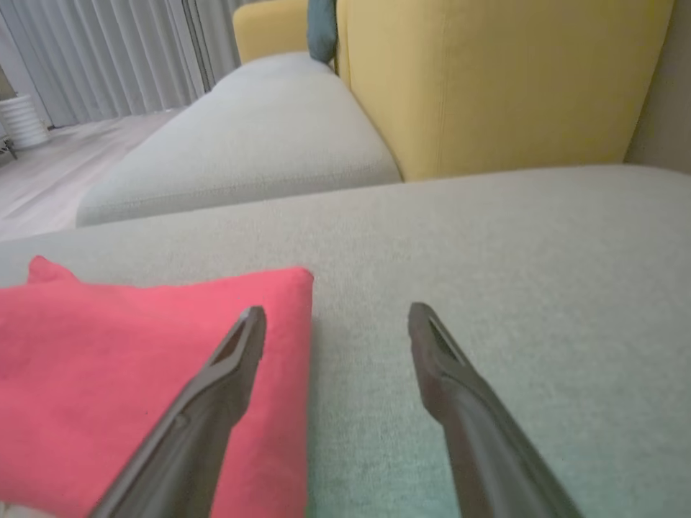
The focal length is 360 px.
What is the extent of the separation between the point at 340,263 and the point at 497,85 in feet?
1.17

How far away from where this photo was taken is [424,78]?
0.49 m

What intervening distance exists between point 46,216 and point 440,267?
1.82 meters

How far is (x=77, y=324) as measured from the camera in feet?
0.51

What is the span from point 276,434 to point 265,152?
1.779 ft

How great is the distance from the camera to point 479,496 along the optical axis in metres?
0.06

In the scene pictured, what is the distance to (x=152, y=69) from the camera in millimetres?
3234

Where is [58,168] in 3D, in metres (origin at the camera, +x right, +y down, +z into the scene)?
(-1.732, -0.549, 2.083)

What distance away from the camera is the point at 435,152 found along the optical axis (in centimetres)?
52.6

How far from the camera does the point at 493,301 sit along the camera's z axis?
21.0cm

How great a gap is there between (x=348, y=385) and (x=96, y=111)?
4232 mm

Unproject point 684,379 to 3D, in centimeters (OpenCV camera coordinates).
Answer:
(15.7, 5.5, 15.9)

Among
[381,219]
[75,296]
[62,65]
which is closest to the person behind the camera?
[75,296]

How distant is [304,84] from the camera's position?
1149 mm

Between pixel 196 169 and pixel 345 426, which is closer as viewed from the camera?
pixel 345 426

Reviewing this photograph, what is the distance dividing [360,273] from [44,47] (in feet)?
14.05

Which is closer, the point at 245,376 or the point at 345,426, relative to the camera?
the point at 245,376

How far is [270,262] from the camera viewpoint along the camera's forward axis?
10.18 inches

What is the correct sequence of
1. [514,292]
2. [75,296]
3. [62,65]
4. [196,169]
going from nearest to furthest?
[75,296] < [514,292] < [196,169] < [62,65]

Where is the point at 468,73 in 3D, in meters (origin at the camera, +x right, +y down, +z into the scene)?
(0.151, -0.228, 0.457)

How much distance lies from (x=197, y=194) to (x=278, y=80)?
936 millimetres

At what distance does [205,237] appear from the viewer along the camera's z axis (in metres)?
0.31

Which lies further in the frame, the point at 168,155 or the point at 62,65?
the point at 62,65
